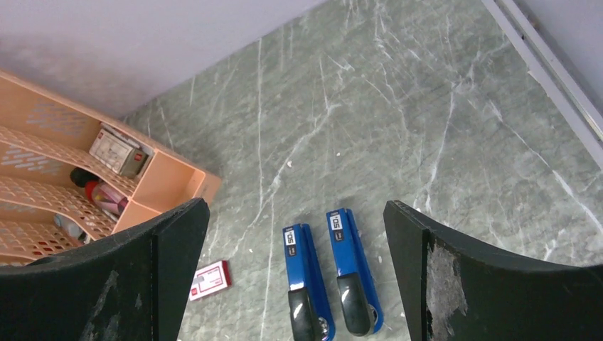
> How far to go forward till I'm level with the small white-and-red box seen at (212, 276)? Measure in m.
The approach-axis offset between the TCP and the small white-and-red box seen at (212, 276) is 0.090 m.
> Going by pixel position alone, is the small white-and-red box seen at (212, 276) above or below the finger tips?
The small white-and-red box seen at (212, 276) appears below the finger tips in the camera image.
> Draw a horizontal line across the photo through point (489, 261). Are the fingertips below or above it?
The fingertips appear above point (489, 261) in the photo.
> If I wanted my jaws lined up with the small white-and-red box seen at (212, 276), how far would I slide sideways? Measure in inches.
The left/right displacement of the small white-and-red box seen at (212, 276) relative to the tool tip is 5.3 in left.
